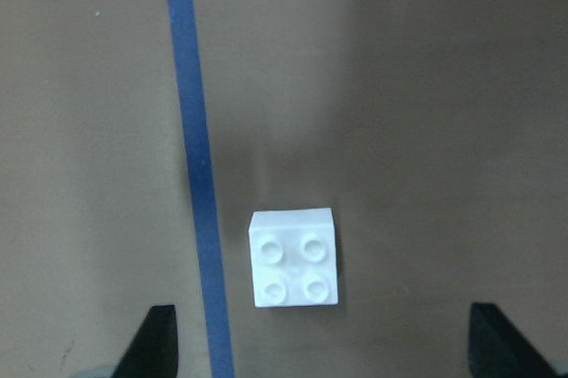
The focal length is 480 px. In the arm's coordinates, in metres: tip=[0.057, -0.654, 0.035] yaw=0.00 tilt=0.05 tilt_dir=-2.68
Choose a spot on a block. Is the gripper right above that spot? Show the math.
Block: pixel (291, 241)
Spot straight below the gripper: (323, 285)
Error right in the image ≈ -0.012 m
Error up in the image ≈ 0.016 m
Image right, in the arm's axes = (cos(yaw), sin(yaw)) = (cos(0.00), sin(0.00)) = (1.000, 0.000)
Image up, in the arm's axes = (-sin(yaw), cos(yaw)) = (0.000, 1.000)
Move = error right × image right + error up × image up = -0.012 × (1.000, 0.000) + 0.016 × (0.000, 1.000) = (-0.012, 0.016) m
New position = tip + move = (0.057, -0.654) + (-0.012, 0.016) = (0.045, -0.638) m
Length of the move = √((-0.012)² + 0.016²) = 0.02000 m
Lined up (within 0.02 m)? 0.02000 ≥ 0.02, so no
